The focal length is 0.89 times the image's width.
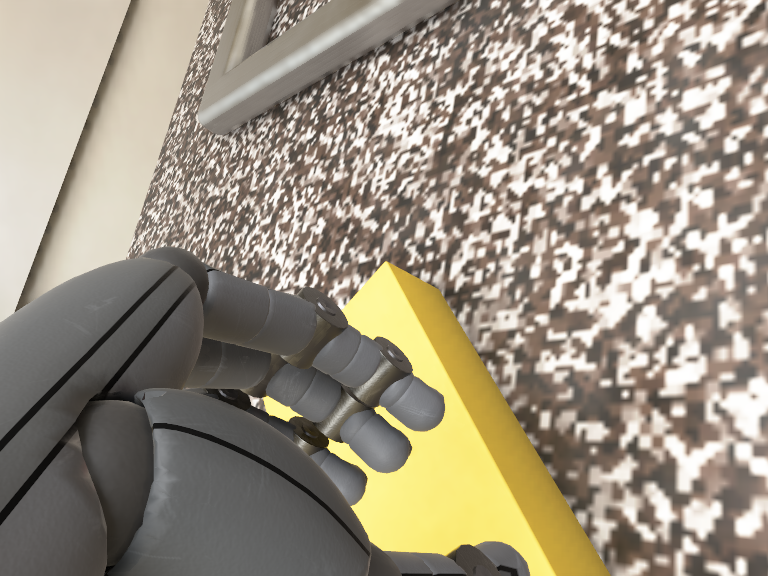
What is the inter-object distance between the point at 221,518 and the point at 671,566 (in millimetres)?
168

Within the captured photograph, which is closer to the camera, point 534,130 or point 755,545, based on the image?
point 755,545

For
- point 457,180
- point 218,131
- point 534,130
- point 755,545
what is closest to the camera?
point 755,545

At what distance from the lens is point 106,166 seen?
2.752ft

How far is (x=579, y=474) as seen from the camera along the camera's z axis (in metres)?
0.230

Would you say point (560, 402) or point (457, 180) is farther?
point (457, 180)

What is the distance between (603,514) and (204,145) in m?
0.473

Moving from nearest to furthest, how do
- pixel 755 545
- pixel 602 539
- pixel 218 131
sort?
pixel 755 545 < pixel 602 539 < pixel 218 131

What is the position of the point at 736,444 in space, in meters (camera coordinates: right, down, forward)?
(0.102, 0.045, 0.198)

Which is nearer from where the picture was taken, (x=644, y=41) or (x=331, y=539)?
(x=331, y=539)

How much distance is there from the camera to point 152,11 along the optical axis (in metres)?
0.913

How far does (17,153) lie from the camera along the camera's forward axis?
750mm

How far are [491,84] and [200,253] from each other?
0.269 m

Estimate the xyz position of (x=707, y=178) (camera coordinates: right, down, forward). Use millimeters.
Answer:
(111, -37, 235)

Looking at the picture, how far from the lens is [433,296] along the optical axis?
297 mm

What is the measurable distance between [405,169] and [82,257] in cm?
57.0

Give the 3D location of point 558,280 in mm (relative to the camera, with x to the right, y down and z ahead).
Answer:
(67, -3, 265)

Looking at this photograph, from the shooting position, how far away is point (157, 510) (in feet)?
0.242

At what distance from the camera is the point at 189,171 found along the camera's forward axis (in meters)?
0.591

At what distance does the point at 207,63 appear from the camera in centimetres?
66.0

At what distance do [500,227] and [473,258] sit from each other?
1.8 centimetres

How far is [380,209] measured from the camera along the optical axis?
1.205 feet

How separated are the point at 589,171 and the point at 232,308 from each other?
190 millimetres
